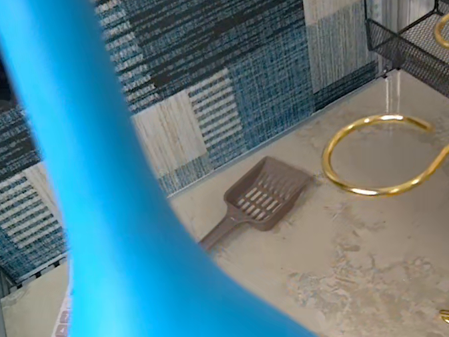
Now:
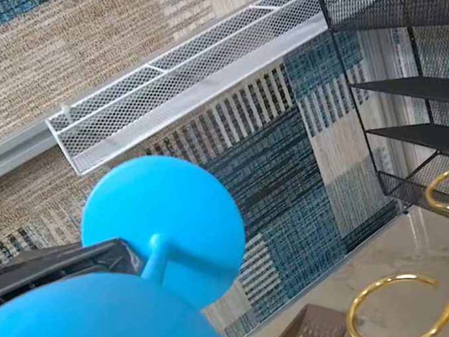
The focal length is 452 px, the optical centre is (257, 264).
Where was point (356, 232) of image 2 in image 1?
[329, 89]
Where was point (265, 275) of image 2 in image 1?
[226, 119]
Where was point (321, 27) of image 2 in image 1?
out of view
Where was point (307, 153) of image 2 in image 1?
out of view
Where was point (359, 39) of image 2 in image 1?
out of view
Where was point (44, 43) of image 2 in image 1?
out of view
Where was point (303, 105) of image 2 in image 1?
out of view
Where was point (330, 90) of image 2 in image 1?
out of view
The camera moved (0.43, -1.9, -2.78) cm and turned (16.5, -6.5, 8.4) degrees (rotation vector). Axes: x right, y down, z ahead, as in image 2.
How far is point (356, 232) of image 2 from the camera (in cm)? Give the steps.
Match in image 1: (329, 89)
Lens distortion: small, but non-square pixels can throw off triangulation
Depth ≈ 85.8 cm
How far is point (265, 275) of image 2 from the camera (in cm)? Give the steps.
Match in image 1: (226, 119)
Lens distortion: small, but non-square pixels can throw off triangulation
Depth ≈ 79.1 cm
